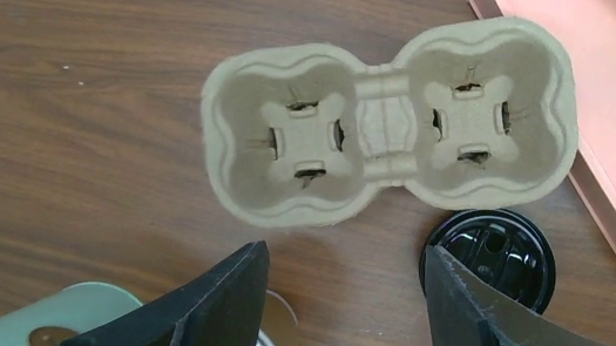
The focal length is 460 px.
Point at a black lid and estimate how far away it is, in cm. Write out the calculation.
Pixel: (499, 245)
Opposite edges: (452, 217), (554, 281)
Apparent size = sqrt((554 - 452)^2 + (281 - 217)^2) = 120 px
True size: about 8.0 cm
Distance from the camera = focal length * true size / apparent size = 460 * 8.0 / 120 = 30.7 cm
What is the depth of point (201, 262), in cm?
35.2
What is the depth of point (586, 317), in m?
0.336
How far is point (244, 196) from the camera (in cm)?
27.7
